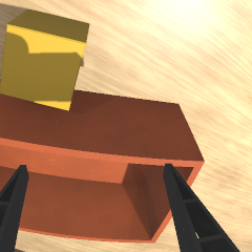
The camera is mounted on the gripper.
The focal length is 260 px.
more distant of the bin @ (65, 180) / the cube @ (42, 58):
the bin
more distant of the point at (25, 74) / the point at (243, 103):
the point at (243, 103)
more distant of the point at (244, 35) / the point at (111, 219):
the point at (111, 219)
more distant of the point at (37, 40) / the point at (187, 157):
the point at (187, 157)
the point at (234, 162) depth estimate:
0.324 metres
